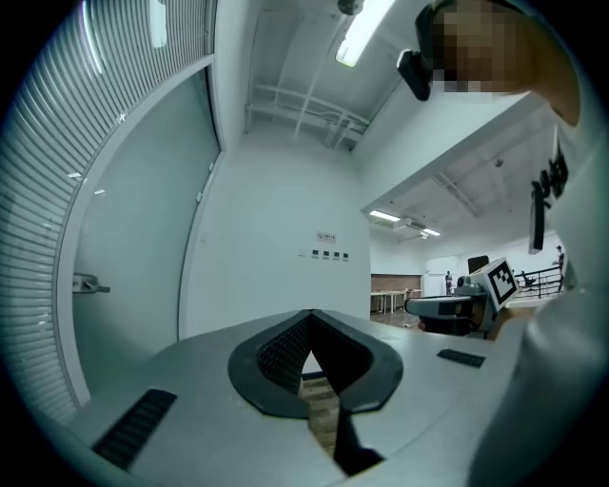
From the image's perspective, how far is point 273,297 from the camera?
1.343 meters

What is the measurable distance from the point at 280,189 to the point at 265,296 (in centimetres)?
121.0

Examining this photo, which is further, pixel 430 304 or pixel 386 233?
pixel 386 233

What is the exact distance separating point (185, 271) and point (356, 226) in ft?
6.449

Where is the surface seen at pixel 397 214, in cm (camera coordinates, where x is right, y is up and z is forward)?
(285.0, 82.6, 399.7)

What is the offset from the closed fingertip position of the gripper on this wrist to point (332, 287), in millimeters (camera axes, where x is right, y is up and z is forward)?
(297, -474, 1451)

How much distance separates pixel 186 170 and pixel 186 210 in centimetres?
30.8

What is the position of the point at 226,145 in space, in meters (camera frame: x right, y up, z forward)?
(-0.857, 1.052, 1.288)

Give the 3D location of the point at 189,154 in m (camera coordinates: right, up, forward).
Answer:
(-0.862, 0.647, 0.805)

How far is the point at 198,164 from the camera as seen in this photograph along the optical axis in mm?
959

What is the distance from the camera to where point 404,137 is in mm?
1274

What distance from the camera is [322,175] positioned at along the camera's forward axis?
6.345 ft

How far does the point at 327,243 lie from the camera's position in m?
1.681

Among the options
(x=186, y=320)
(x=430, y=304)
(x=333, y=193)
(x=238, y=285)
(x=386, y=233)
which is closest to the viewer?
(x=430, y=304)

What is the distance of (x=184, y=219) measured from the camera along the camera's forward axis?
0.922m

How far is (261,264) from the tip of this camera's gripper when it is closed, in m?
1.362

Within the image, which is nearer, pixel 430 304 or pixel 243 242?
pixel 430 304

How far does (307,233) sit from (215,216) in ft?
3.332

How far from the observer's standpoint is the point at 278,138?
1.882m

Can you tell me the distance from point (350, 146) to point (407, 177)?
1560 millimetres

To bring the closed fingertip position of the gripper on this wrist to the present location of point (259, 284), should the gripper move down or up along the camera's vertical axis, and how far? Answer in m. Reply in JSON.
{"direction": "down", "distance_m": 0.374}

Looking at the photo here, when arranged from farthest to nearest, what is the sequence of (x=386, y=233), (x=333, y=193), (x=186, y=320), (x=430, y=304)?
(x=386, y=233), (x=333, y=193), (x=186, y=320), (x=430, y=304)

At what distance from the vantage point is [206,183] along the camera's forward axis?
45.80 inches

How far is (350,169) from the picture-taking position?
7.149 feet

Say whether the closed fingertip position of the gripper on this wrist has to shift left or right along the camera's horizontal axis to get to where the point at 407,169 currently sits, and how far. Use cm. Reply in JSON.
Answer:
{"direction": "right", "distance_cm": 109.5}

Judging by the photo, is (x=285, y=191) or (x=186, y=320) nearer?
(x=186, y=320)

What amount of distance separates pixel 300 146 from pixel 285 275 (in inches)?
73.41
